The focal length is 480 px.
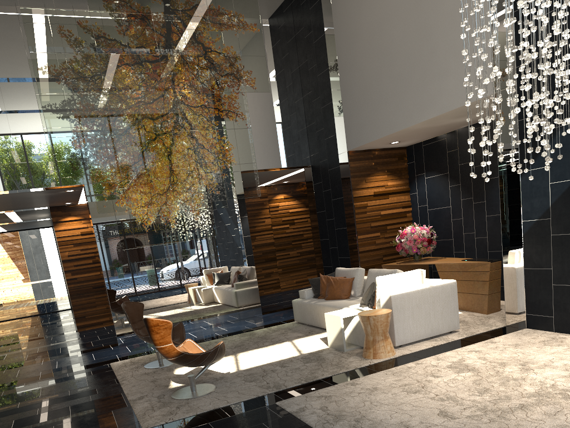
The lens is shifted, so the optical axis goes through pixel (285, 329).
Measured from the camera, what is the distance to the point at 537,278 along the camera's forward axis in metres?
5.62

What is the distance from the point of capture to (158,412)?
4739 mm

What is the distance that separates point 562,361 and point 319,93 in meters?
6.70

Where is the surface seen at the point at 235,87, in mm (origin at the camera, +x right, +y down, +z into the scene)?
(-827, -4016, 7968)

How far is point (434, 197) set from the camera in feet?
28.2

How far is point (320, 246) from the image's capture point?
396 inches

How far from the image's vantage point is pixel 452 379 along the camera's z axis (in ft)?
14.8

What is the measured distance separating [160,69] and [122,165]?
5.28 feet

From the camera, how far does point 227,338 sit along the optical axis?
7.82m

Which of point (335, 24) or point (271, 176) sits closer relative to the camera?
point (335, 24)

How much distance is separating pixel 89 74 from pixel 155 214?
2151mm

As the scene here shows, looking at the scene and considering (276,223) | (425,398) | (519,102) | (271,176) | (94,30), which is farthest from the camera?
(276,223)

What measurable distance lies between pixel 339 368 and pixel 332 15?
6339mm

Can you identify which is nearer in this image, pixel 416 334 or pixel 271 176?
pixel 416 334

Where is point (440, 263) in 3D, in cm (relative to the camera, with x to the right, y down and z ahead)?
(246, -104, 759)

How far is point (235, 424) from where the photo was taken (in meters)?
4.17

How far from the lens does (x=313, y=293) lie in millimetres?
8041

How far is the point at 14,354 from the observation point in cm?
926

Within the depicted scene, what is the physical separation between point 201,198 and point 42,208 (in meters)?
4.68

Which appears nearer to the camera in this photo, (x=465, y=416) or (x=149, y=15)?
(x=465, y=416)

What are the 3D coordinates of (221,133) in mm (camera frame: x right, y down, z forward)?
(-1049, -3251, 7971)

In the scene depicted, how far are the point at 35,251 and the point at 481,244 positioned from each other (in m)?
14.0

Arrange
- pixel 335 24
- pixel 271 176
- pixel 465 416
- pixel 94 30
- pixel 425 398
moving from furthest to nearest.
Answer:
pixel 271 176
pixel 335 24
pixel 94 30
pixel 425 398
pixel 465 416
